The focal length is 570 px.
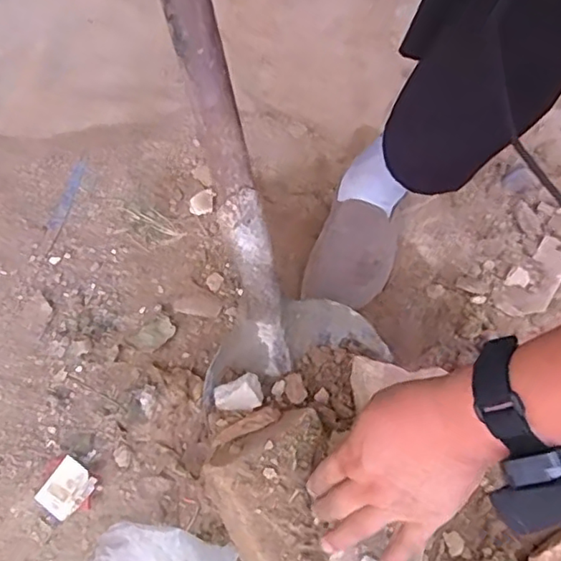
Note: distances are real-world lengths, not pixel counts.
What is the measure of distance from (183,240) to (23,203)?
21.8 centimetres

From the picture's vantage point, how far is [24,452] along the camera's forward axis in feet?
1.908

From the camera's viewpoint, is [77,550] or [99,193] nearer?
[77,550]

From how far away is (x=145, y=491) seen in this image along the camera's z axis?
1.880 feet

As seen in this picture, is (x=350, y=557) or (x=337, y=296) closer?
(x=350, y=557)

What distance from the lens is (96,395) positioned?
623mm

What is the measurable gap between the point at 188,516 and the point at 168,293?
267 millimetres

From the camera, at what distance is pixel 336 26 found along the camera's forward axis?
94.8 cm

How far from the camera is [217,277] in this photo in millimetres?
717

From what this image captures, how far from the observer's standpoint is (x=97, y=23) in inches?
33.02

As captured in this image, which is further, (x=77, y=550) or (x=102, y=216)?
(x=102, y=216)

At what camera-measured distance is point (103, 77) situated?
0.827 m

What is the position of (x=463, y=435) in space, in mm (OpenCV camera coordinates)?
(118, 101, 374)

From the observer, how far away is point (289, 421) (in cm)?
52.4

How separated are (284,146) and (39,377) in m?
0.474

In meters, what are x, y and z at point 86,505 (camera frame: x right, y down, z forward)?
(-0.205, 0.238, 0.566)

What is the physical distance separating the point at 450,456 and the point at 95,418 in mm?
395

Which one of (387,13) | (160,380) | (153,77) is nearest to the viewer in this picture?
(160,380)

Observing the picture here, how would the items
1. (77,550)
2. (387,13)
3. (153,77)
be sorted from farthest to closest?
(387,13) > (153,77) > (77,550)

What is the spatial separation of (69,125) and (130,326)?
32.0cm

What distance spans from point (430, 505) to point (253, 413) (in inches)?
7.77

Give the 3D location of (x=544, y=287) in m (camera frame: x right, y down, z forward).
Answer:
(0.329, 0.012, 0.756)

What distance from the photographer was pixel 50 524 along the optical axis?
0.553 metres
